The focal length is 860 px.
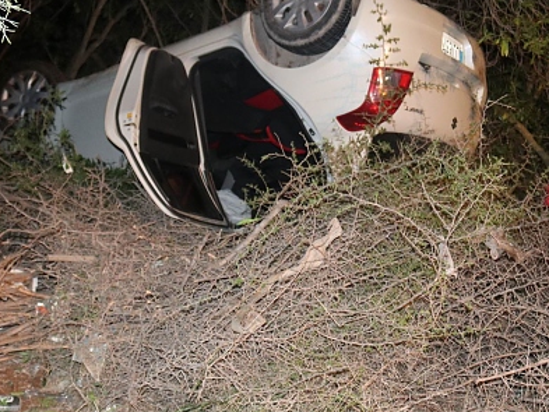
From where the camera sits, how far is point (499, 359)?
13.5ft

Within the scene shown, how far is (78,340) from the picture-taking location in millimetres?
4409

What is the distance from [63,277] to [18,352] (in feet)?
1.42

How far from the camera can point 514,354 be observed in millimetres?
3889

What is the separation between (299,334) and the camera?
148 inches

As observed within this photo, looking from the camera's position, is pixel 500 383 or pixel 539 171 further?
pixel 539 171

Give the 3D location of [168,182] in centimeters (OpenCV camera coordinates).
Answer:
(-67, -15, 554)

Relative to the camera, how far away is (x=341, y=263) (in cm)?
385

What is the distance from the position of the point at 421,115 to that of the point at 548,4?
238 cm

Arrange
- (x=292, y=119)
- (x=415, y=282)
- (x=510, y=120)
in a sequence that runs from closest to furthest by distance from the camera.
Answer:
(x=415, y=282) → (x=292, y=119) → (x=510, y=120)

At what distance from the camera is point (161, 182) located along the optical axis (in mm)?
5494

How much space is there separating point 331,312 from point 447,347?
0.69 metres

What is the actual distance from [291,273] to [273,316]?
0.67ft

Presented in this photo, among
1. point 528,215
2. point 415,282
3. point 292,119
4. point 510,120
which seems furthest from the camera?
point 510,120

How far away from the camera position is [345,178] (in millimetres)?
4140

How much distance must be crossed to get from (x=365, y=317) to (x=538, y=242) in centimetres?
122

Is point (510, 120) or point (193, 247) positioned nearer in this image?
point (193, 247)

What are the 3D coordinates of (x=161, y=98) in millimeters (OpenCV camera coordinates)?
(-730, -699, 5654)

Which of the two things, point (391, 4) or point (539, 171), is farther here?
point (539, 171)

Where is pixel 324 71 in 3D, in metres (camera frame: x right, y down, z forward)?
(0.29, -0.76, 4.88)

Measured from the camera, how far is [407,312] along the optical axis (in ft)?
12.5

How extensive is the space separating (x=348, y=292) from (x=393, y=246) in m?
0.32

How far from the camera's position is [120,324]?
424cm
